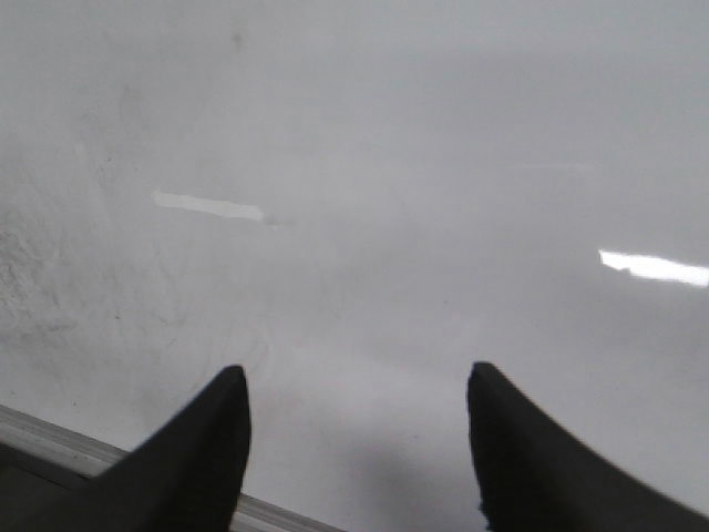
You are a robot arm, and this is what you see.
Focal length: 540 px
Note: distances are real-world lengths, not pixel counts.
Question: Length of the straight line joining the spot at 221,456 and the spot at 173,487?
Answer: Close to 20 millimeters.

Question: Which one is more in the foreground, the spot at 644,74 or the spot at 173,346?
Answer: Pretty sure it's the spot at 644,74.

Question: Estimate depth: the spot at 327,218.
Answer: About 229 millimeters from the camera.

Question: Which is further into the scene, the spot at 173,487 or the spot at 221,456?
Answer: That's the spot at 221,456.

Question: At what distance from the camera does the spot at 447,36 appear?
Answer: Roughly 203 millimeters from the viewpoint.

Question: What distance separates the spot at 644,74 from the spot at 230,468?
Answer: Around 176 millimeters, point to point.

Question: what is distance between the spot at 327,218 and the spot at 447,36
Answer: ~85 millimeters

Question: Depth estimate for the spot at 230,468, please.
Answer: The depth is 98 millimeters.

